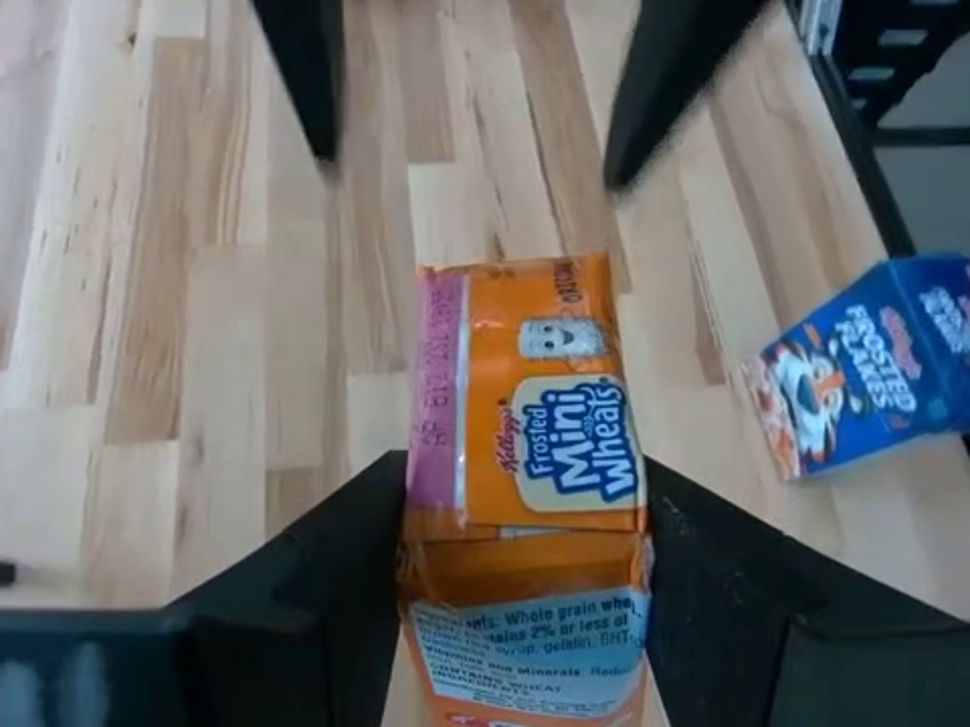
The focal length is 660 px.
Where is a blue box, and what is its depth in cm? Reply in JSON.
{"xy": [898, 366], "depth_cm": 28.1}
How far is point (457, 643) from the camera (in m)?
0.10
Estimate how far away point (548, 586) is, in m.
0.09
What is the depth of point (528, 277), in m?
0.12
